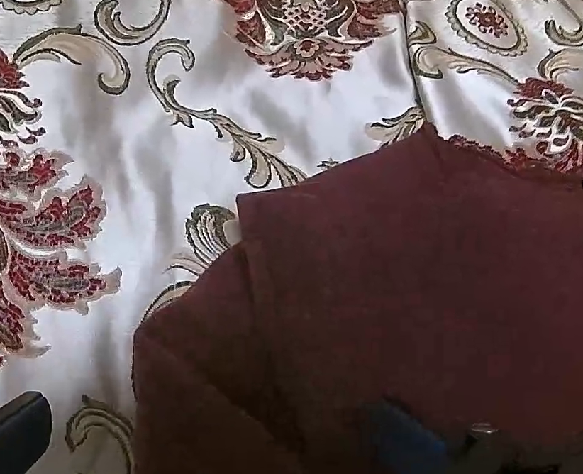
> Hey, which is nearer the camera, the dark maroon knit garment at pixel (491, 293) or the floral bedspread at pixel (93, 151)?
The dark maroon knit garment is closer.
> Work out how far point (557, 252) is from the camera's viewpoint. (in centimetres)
It's 23.0 centimetres away.
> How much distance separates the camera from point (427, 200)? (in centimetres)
It's roughly 24.3 centimetres from the lens.
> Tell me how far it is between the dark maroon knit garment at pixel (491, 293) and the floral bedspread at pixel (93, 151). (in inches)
7.9 inches
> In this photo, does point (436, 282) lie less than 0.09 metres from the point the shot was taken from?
No.
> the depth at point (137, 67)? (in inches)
Roughly 12.1 inches.
